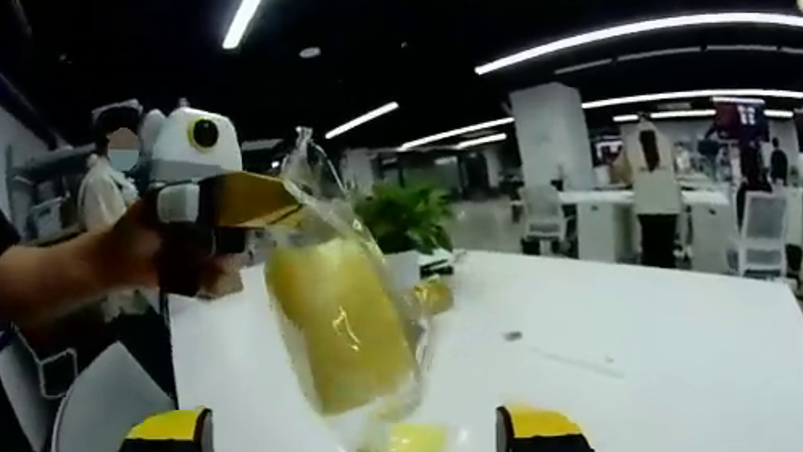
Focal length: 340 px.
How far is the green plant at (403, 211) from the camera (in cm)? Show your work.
Physical size ≈ 17.4 cm
Edges: (403, 188), (403, 251)
Size in pixels = 251 - 188 = 63 px
Distance = focal length * physical size / size in pixels = 340 * 17.4 / 63 = 93.9 cm
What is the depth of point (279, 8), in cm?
231.2
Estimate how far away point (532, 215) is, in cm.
307.3
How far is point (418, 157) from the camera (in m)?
5.05
